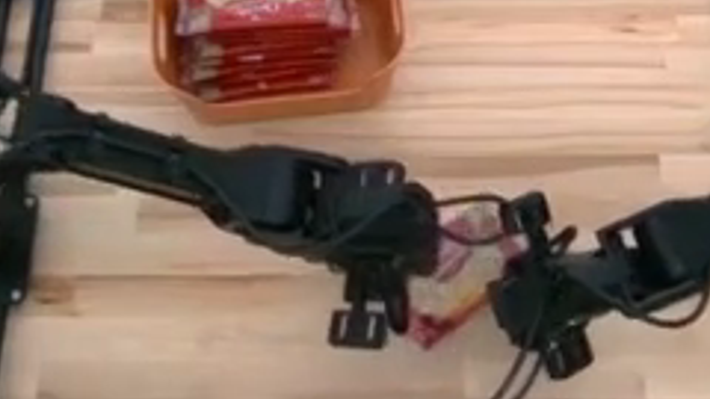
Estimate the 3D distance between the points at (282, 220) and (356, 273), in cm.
15.0
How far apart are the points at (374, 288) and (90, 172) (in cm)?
30.8
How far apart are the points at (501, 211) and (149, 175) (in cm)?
36.8
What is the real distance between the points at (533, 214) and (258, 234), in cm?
30.6
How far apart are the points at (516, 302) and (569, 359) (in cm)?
9.9
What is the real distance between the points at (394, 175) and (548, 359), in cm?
23.4
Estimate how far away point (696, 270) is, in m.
0.776
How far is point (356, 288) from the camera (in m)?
0.889
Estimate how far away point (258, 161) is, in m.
0.753
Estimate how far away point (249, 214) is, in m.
0.734
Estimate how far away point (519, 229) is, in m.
0.917
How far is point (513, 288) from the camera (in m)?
0.874
